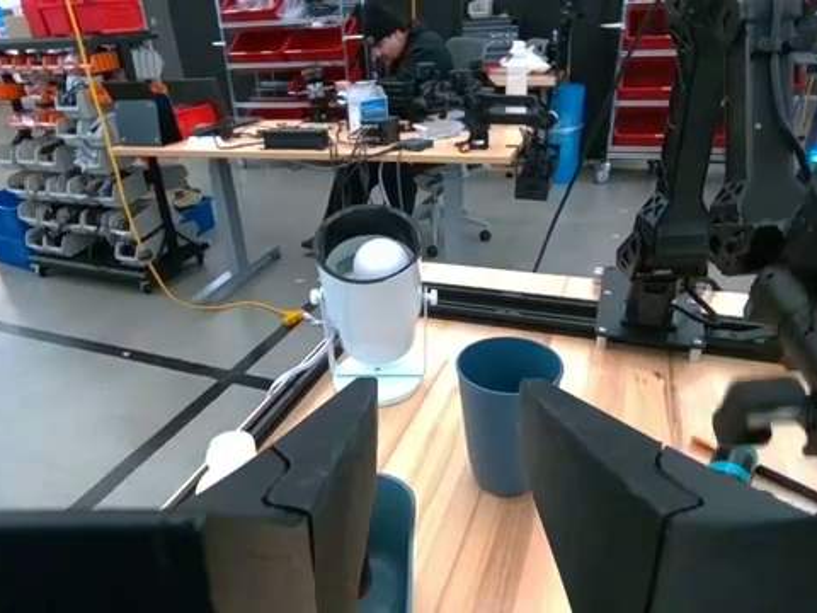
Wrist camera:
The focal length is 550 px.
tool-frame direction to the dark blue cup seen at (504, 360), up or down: down
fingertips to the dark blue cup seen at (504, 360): 15 in
